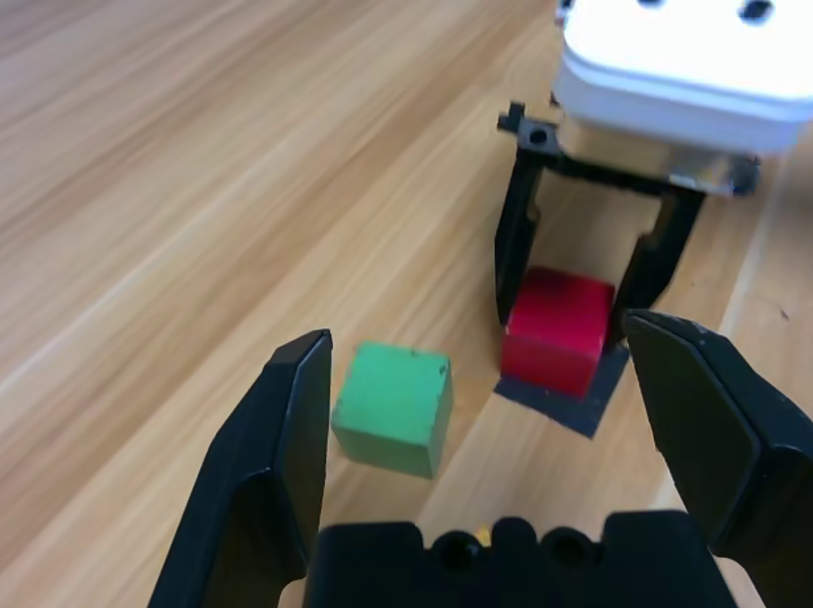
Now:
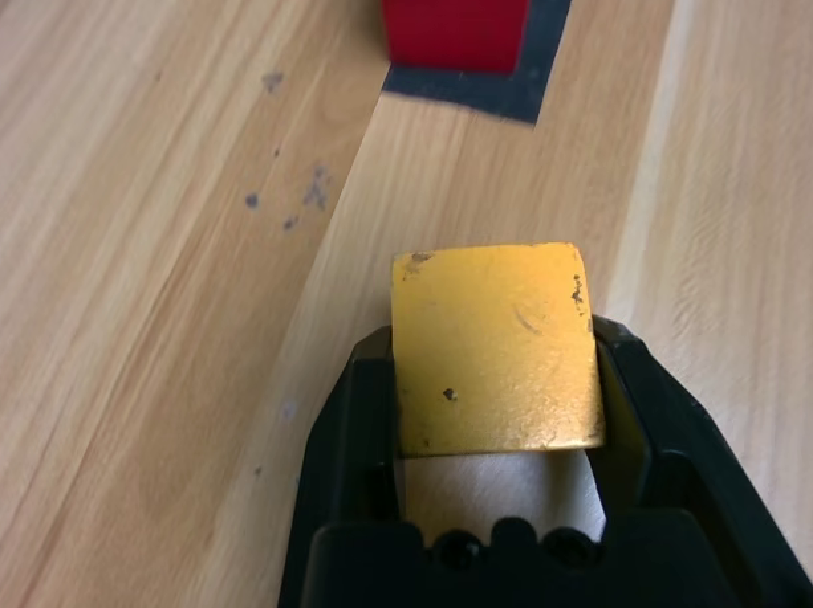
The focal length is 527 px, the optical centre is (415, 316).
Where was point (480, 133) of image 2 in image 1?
[553, 436]
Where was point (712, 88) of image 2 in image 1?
hidden
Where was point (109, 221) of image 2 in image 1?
hidden
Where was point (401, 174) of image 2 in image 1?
[494, 453]
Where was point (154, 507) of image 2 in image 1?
out of view
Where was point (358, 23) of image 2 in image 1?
[486, 342]
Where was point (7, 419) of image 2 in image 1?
hidden
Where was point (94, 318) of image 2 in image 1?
hidden
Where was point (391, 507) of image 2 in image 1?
on the gripper
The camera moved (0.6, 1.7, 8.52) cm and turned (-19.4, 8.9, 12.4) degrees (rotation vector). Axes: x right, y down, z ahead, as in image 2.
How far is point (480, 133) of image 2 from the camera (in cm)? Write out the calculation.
In image 1: (553, 436)
Lens distortion: small
Without the rotation = (553, 436) rotated by (19.4, -8.9, -12.4) degrees = (470, 233)
Disparity in y = 233 - 133 = 100 px
Pixels from centre = 233 - 316 = -83 px
Depth = (focal length * move down - pixels from centre * move ahead) / disparity = (527 * 1.7 - (-83) * 8.52) / 100 = (895.9 - (-707.16)) / 100 = 1603.06 / 100 = 16.0 cm
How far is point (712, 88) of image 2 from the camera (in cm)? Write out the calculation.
In image 1: hidden, so can't triangulate
Depth by eye ≈ 15.8 cm
